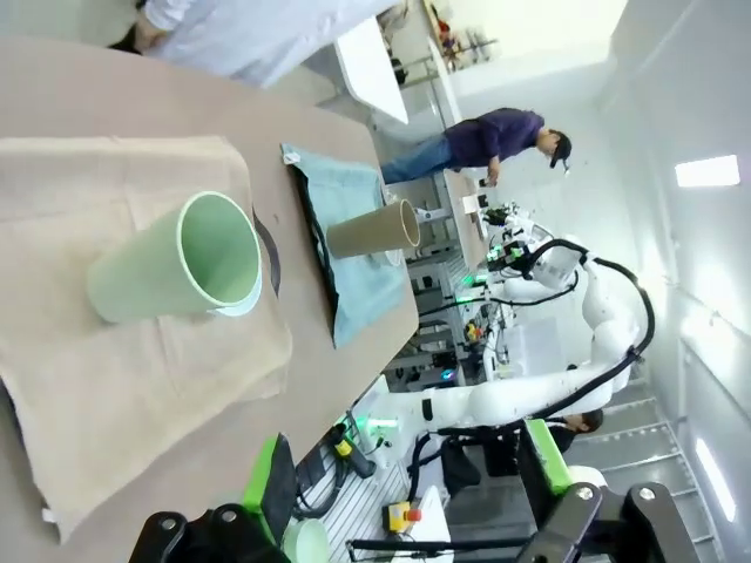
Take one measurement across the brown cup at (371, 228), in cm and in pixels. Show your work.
Real span ~ 7.3 cm
Edge pixels: (369, 212), (375, 251)
Apparent span = sqrt((375 - 369)**2 + (251 - 212)**2) = 39 px
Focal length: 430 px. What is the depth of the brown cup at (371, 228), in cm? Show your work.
Distance = focal length * real span / apparent span = 430 * 7.3 / 39 = 80.5 cm
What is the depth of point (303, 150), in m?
0.761
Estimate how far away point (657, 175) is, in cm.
366.6
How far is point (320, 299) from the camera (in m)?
0.744
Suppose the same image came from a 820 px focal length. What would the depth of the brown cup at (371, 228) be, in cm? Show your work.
Distance = focal length * real span / apparent span = 820 * 7.3 / 39 = 153.5 cm
